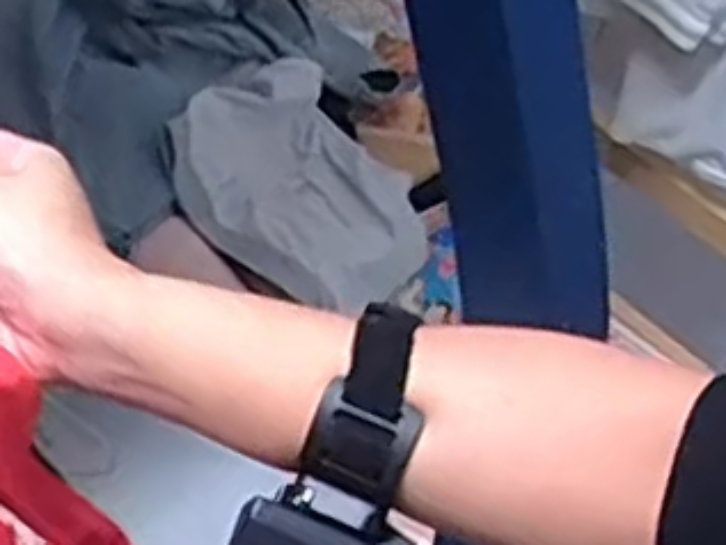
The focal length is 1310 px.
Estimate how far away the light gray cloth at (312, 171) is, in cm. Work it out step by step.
Endpoints: (207, 88), (379, 303)
Actual span ~ 25.8 cm
Span in pixels = sqrt((379 - 207)**2 + (303 - 88)**2) = 275 px
Distance from the camera = focal length * actual span / span in pixels = 1310 * 25.8 / 275 = 122.9 cm
